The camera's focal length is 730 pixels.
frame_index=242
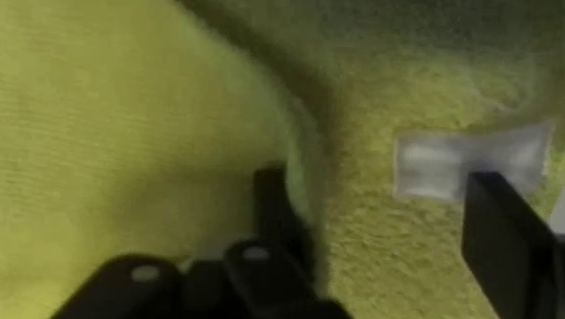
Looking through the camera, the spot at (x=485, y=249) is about 16.6 cm away.
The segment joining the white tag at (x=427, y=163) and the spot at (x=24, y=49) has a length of 9.7 cm.
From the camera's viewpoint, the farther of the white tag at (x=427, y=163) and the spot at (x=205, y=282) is the white tag at (x=427, y=163).
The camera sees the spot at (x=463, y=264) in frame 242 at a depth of 18.5 cm.
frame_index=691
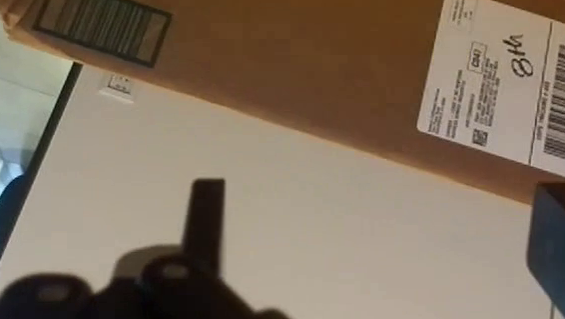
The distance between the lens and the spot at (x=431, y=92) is 44.5 cm.
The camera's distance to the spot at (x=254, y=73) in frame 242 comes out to 16.1 cm.
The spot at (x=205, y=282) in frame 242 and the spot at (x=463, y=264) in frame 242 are 8.3 cm apart.
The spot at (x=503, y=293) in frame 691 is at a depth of 172.1 cm.
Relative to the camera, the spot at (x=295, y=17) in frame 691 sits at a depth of 44.5 cm.
